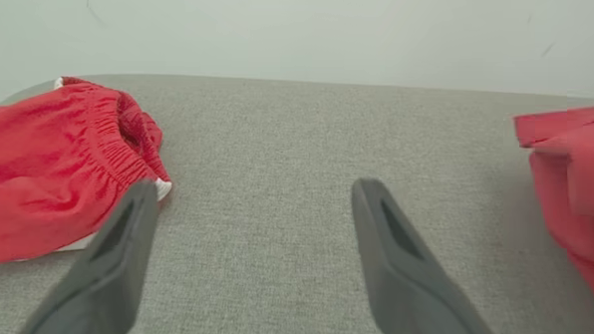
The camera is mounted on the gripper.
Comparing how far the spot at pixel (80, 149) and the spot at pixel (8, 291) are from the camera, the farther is the spot at pixel (80, 149).
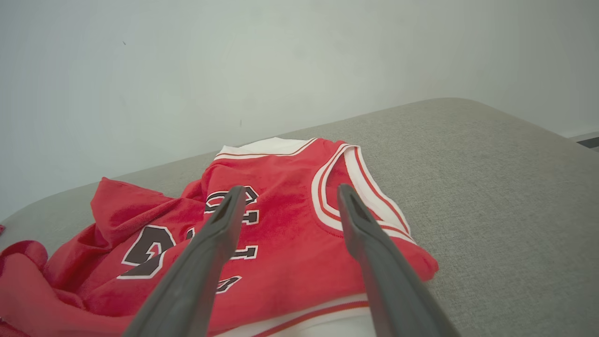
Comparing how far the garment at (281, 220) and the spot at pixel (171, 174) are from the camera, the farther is the spot at pixel (171, 174).
